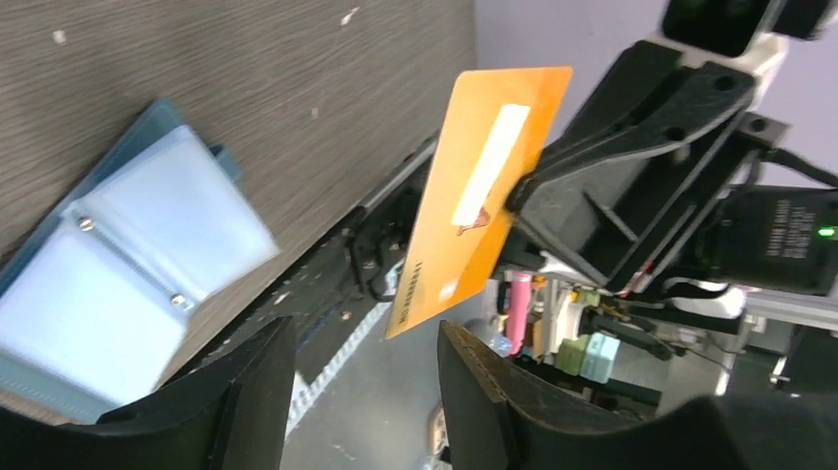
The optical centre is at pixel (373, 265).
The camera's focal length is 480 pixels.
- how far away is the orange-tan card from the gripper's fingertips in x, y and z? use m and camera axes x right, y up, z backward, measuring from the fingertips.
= (0.037, 0.061, 0.026)
